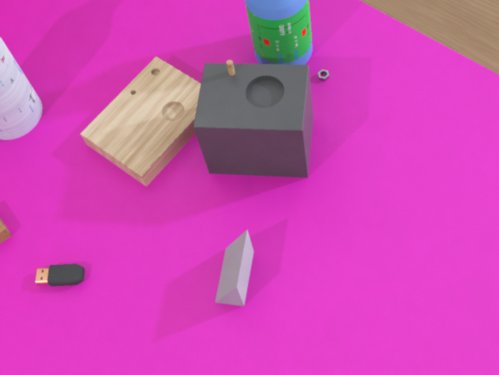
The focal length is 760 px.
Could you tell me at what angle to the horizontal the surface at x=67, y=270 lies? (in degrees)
0°
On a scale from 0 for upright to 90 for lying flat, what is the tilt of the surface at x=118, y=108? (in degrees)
90°
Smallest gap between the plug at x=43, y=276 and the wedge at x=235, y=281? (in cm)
11.7 cm
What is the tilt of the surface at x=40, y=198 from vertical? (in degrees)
90°
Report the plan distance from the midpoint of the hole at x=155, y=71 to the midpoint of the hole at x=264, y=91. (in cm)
13.4 cm
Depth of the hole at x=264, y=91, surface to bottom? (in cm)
0.7 cm
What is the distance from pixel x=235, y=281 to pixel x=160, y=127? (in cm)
17.8 cm
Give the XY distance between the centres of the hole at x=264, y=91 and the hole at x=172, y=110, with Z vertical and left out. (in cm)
9.6 cm
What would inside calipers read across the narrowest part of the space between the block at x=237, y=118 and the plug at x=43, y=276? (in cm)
13.9 cm
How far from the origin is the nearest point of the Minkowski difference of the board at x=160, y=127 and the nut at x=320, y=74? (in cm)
9.7 cm
